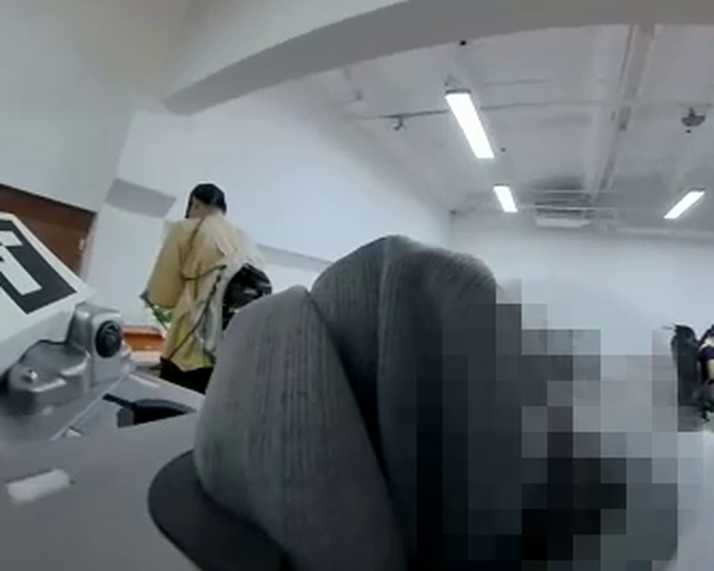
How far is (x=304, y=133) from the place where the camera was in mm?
2885

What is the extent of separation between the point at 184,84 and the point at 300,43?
88.5 centimetres

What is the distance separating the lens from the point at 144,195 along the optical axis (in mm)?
1822

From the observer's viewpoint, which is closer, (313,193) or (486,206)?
(313,193)

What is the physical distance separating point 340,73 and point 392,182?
6.119 feet

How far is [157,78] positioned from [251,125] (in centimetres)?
86.5

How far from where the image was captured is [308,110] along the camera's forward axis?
2.865 m

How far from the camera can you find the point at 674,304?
383.7 cm

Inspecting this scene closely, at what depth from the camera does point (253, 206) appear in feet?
8.674

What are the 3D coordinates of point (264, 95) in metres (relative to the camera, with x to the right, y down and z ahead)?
(-0.837, -1.565, 2.430)

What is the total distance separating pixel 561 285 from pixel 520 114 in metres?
3.198

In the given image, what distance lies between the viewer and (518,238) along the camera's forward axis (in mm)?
5232

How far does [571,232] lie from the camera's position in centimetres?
476.7

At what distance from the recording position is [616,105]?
224.8 centimetres

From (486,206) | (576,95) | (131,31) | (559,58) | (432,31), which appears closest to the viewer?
(432,31)

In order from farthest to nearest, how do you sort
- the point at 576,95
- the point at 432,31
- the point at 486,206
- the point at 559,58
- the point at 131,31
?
the point at 486,206, the point at 576,95, the point at 559,58, the point at 131,31, the point at 432,31

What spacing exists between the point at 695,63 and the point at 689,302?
157.77 inches

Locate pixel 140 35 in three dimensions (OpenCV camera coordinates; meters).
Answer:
(-1.430, -1.456, 1.496)

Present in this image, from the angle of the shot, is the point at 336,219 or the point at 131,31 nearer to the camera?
the point at 131,31

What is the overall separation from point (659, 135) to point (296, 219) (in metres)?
4.326

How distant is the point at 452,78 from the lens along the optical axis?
2.478 meters

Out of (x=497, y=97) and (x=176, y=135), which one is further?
(x=497, y=97)

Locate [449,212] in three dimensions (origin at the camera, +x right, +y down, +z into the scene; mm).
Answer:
(1760, -1361, 5862)
